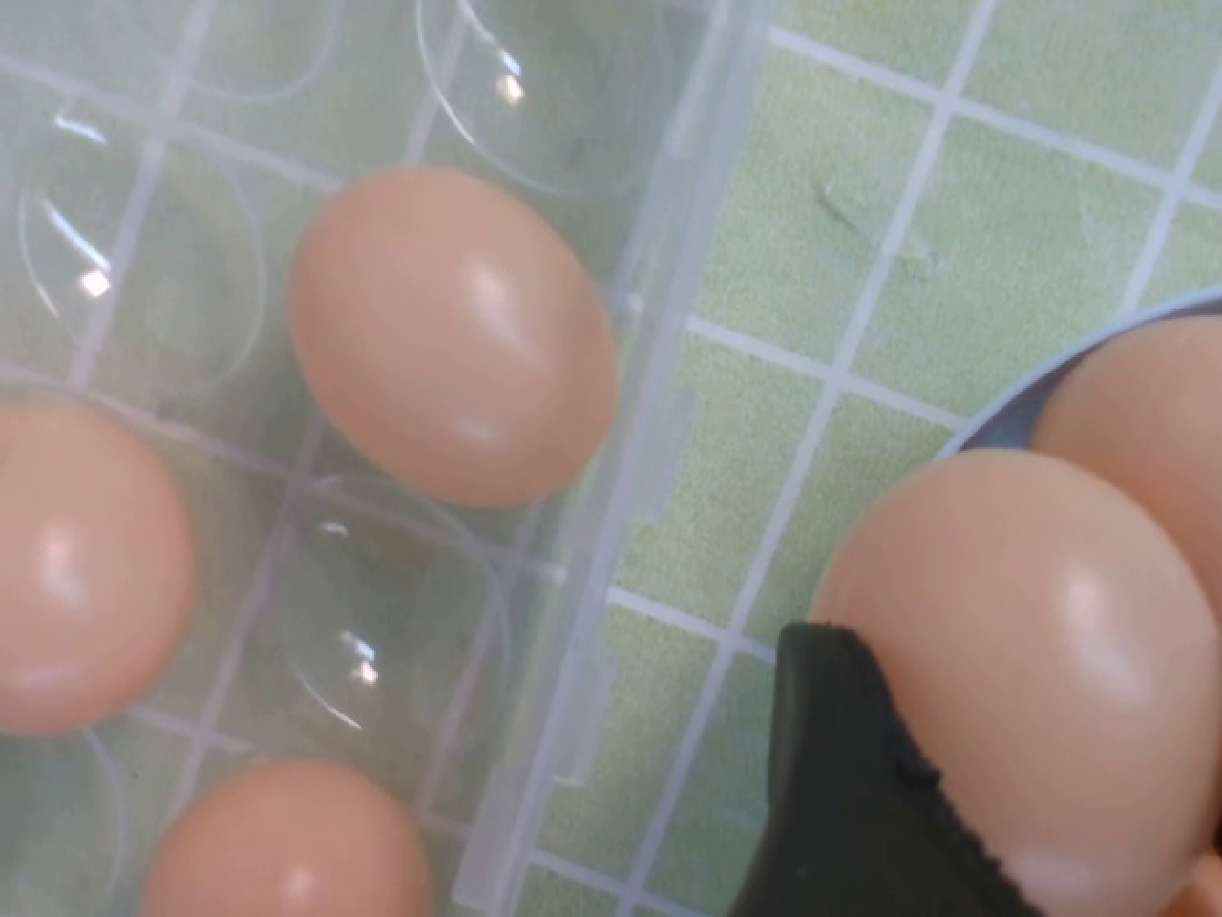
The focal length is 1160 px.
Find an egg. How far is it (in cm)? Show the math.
Position in the image: (455, 344)
Endpoints: (365, 455), (542, 219)
Span in the image = √((542 − 365)² + (455 − 219)²) = 295 px
Real span ≈ 4.1 cm
Distance from the camera = focal length × real span ÷ span in the image = 1160 × 4.1 ÷ 295 = 16.1 cm
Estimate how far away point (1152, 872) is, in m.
0.112
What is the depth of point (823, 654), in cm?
10.6
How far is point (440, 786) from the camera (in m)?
0.201
